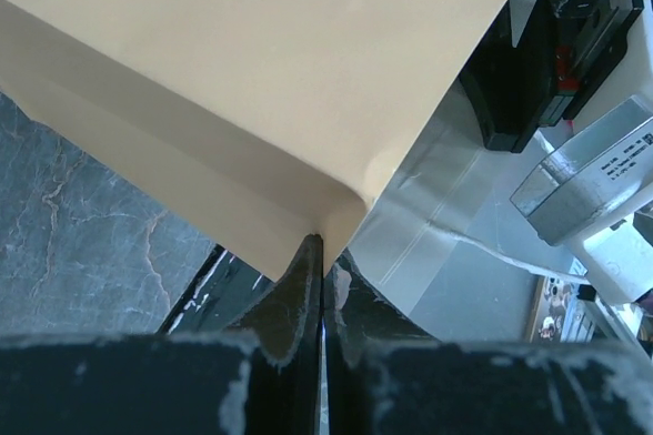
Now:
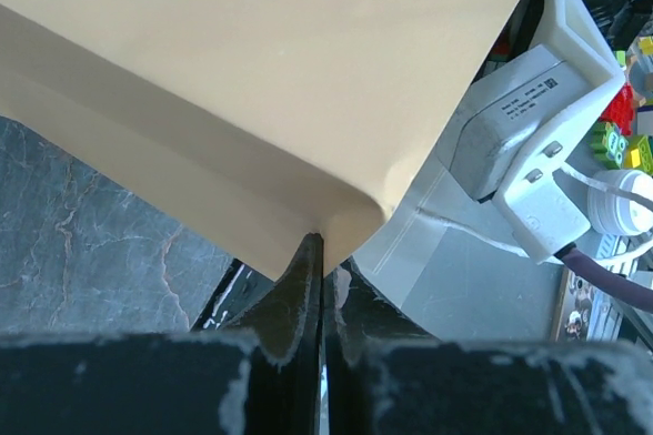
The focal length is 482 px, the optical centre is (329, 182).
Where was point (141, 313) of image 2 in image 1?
[123, 290]
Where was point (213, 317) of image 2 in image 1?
[194, 299]
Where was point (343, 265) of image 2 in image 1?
on the gripper
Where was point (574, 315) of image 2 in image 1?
[548, 321]
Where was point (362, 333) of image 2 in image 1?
on the gripper
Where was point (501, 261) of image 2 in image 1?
[479, 263]
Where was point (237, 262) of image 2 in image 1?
[220, 247]
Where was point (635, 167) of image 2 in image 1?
hidden
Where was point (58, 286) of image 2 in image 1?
[41, 258]
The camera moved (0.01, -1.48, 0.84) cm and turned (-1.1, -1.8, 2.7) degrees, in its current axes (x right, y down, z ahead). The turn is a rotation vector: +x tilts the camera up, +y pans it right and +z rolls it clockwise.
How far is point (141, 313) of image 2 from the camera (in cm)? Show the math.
Same point in image 1: (123, 290)
Lens distortion: small
Without the rotation = (123, 290) rotated by (1.1, 1.8, -2.7) degrees = (146, 288)
Parallax in y = 288 − 313 = -25 px
Pixels from centre = 288 − 182 = 106 px
Depth = (focal length × move down − pixels from centre × move ahead) / parallax = (482 × (-1.48) − 106 × 0.84) / (-25) = (-713.36 − 89.04) / (-25) = -802.4 / (-25) = 32.1 cm
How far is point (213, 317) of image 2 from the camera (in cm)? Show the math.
Same point in image 1: (194, 299)
Lens distortion: small
Without the rotation = (194, 299) rotated by (1.1, 1.8, -2.7) degrees = (216, 294)
Parallax in y = 294 − 317 = -23 px
Pixels from centre = 294 − 182 = 112 px
Depth = (focal length × move down − pixels from centre × move ahead) / parallax = (482 × (-1.48) − 112 × 0.84) / (-23) = (-713.36 − 94.08) / (-23) = -807.44 / (-23) = 35.1 cm
